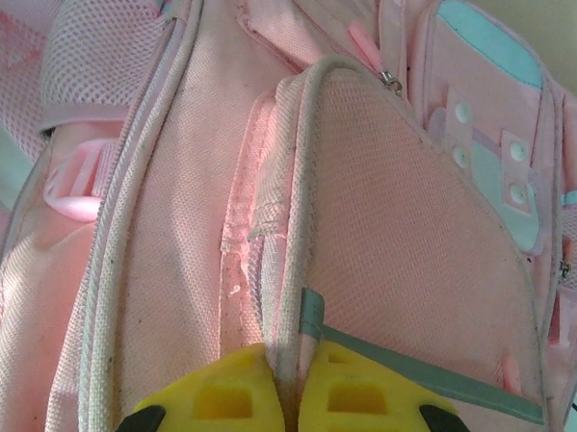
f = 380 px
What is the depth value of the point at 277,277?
86 millimeters.

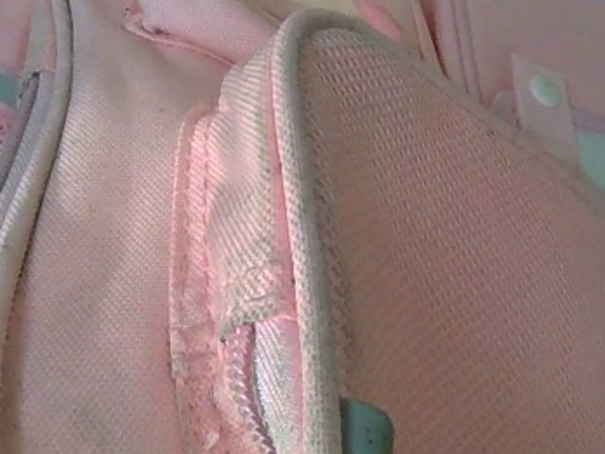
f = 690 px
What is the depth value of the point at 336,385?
87 millimeters.

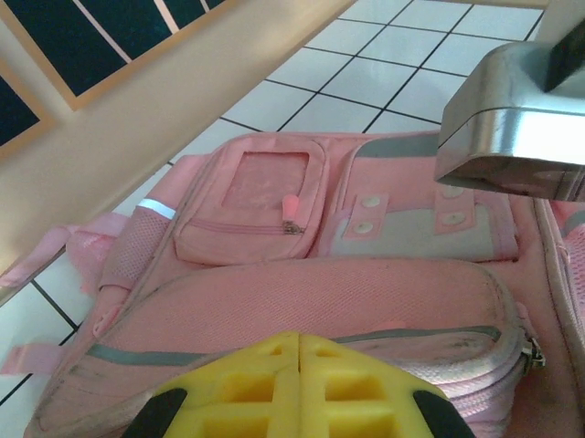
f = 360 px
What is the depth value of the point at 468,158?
87 millimeters.

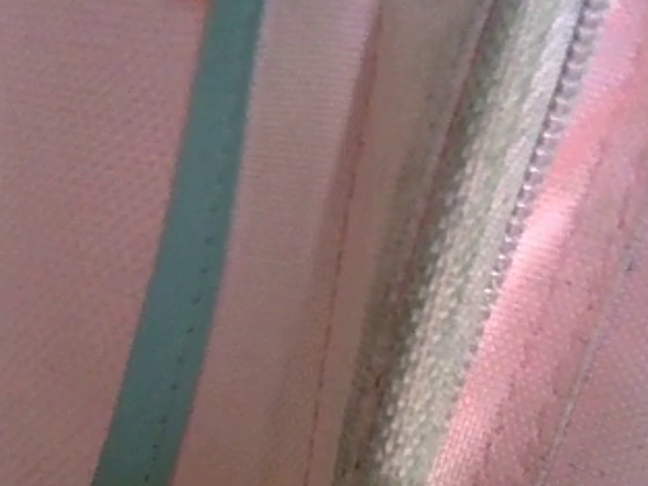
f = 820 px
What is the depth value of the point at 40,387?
118 millimeters.

